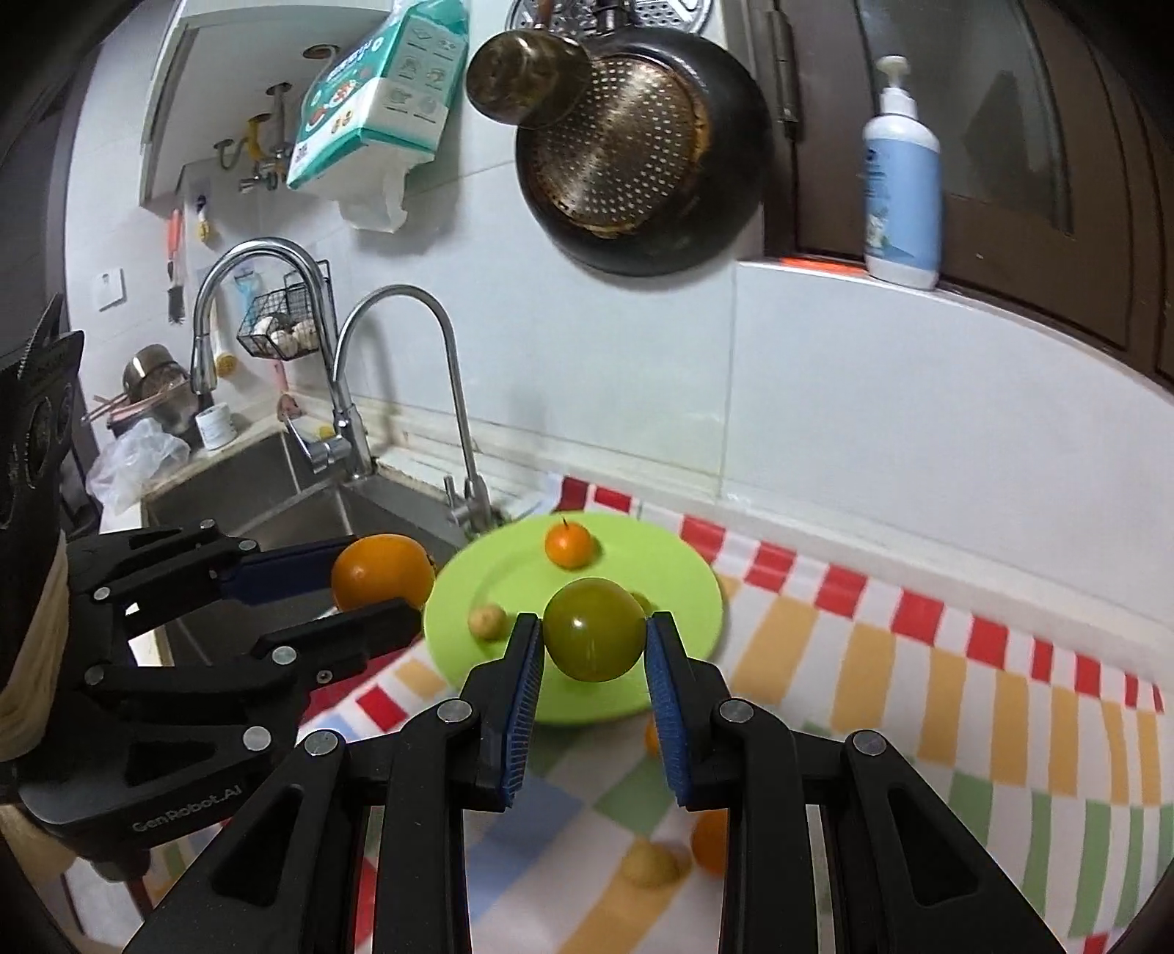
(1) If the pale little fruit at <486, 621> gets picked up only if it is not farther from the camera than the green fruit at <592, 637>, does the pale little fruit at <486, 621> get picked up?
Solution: no
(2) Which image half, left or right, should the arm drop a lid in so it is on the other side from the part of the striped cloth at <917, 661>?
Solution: left
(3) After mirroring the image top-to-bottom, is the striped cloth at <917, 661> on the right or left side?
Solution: right
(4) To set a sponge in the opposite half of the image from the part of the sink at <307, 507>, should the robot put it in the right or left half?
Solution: right
